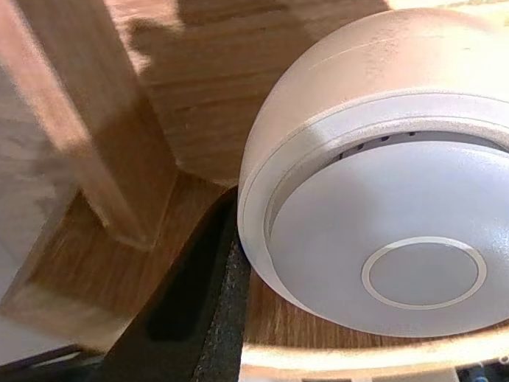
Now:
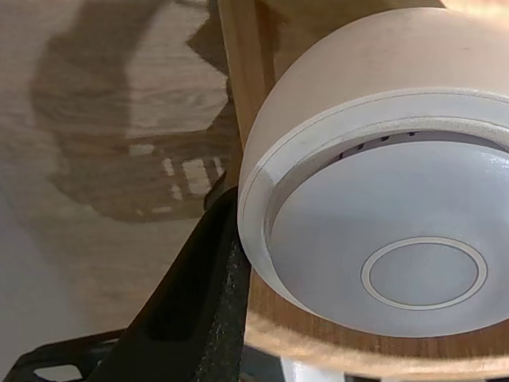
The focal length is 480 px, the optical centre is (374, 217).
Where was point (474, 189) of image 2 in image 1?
moved
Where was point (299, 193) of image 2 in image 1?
moved
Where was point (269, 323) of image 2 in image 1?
[107, 314]
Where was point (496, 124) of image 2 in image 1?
moved
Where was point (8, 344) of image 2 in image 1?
out of view
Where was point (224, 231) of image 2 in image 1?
on the gripper
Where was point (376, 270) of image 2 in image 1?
moved
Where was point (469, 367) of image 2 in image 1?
[419, 356]
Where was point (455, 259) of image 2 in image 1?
moved
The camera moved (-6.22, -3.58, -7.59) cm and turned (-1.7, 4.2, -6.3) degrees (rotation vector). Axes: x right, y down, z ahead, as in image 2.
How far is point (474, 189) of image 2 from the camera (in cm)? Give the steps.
In image 1: it moved, so can't triangulate
Depth by eye ≈ 9.0 cm
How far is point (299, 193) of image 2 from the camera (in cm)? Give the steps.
In image 1: it moved, so can't triangulate
Depth by eye ≈ 9.2 cm
